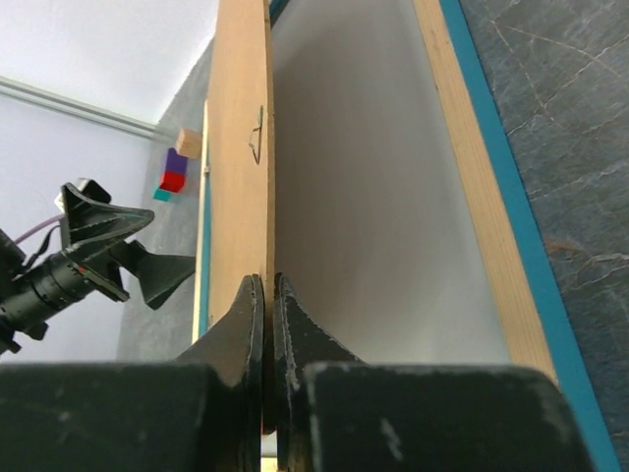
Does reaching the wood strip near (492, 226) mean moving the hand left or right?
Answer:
right
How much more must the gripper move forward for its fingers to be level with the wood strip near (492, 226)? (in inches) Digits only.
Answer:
1.5
